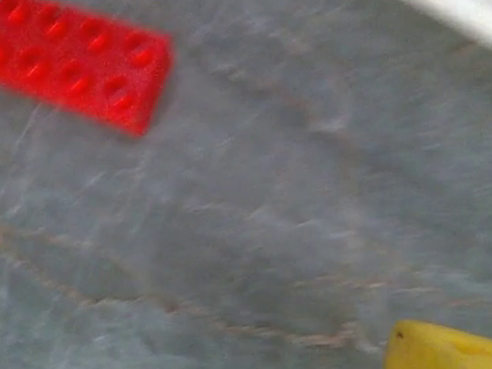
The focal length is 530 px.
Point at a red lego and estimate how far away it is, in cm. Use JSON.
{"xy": [96, 65], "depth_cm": 17.4}
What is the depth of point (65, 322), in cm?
17.5
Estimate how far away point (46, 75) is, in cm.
17.6
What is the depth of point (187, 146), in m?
0.185
